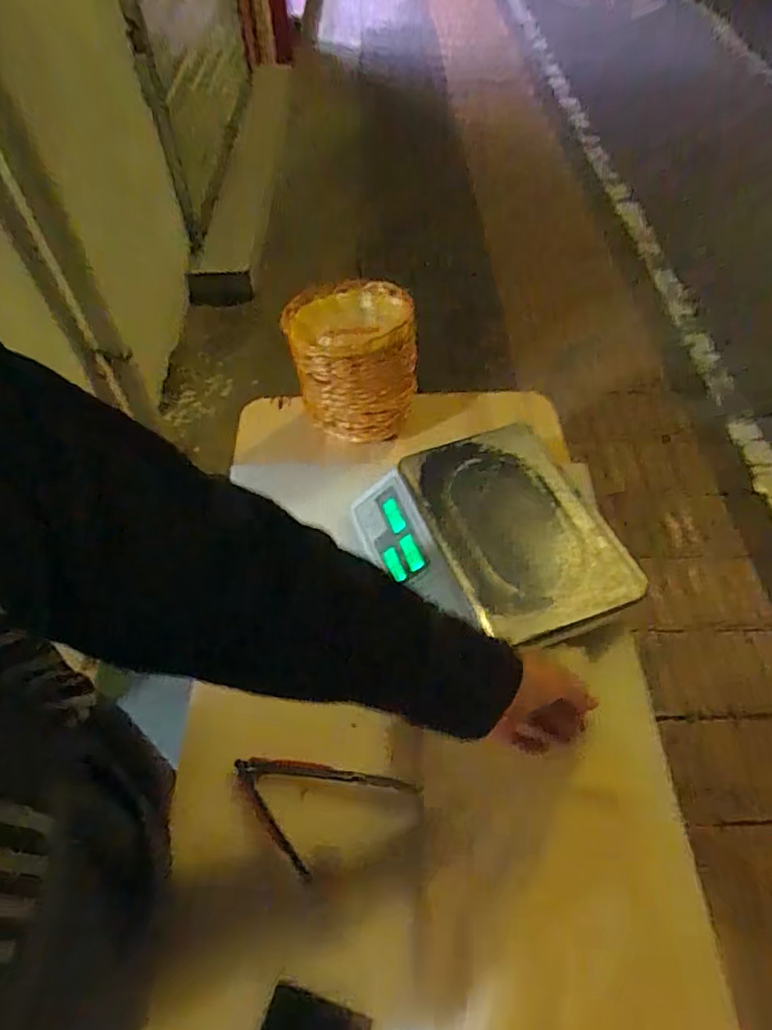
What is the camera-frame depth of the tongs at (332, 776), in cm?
68.7
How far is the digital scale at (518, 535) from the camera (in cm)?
83.5
